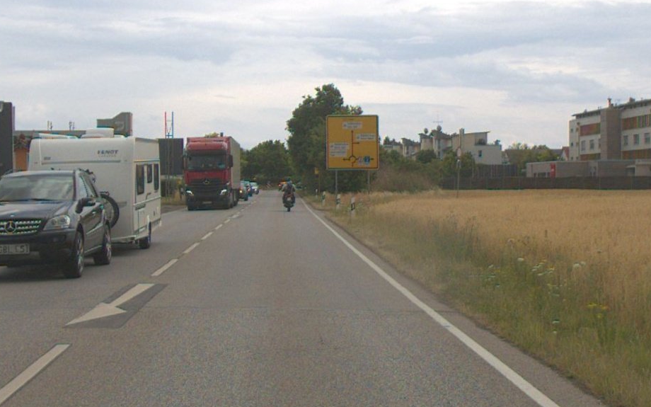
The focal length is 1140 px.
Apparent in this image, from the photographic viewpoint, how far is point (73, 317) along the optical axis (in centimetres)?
1269

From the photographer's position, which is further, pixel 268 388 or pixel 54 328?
pixel 54 328

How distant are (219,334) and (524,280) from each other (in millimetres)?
5374

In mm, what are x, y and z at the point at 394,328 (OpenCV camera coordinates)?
(723, 1248, 12097)

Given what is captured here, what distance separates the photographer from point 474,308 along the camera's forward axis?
13745mm

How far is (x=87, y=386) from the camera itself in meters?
8.41

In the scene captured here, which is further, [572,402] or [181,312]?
[181,312]

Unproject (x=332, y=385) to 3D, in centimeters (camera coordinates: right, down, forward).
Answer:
(5, 130, 859)

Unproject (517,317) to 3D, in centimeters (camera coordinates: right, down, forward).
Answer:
(205, 116, 1228)

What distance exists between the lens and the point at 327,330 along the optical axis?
11680mm

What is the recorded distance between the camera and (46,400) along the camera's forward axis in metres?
7.84

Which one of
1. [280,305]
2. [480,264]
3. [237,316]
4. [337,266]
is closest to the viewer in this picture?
[237,316]

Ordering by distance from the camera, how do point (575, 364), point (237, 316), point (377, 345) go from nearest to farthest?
point (575, 364)
point (377, 345)
point (237, 316)

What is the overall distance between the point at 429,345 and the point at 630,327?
1869 millimetres

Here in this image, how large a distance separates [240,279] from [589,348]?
28.8 feet

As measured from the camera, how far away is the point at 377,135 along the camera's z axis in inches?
3035

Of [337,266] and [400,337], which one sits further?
[337,266]

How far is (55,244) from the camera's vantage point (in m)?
18.5

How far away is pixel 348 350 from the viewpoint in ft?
34.0

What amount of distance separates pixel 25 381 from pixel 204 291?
7182 mm

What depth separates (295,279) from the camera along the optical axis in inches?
702

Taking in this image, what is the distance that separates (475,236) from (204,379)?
12523 millimetres

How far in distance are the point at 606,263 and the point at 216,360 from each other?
5908 mm
